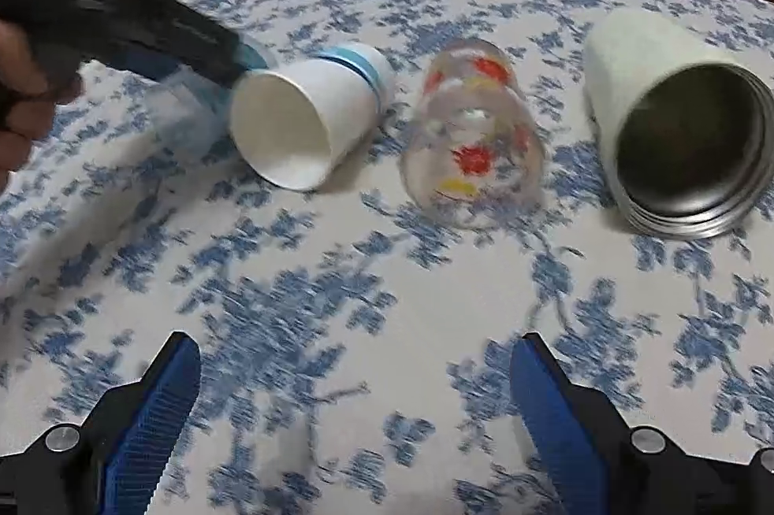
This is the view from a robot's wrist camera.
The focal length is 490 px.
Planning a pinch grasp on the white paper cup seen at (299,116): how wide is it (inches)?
2.4

